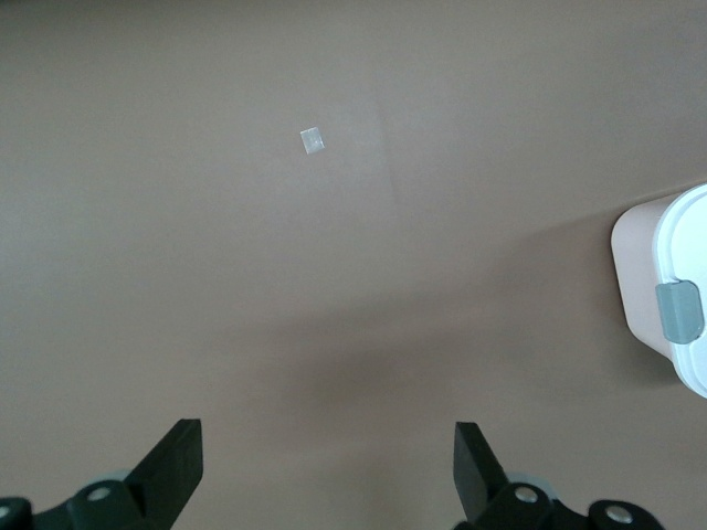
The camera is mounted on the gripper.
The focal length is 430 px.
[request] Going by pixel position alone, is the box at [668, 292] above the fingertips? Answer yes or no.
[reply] yes
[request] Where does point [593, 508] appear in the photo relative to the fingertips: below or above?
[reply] below
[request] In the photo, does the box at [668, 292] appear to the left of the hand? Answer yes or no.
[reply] no
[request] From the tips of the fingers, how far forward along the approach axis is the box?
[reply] 10.8 in
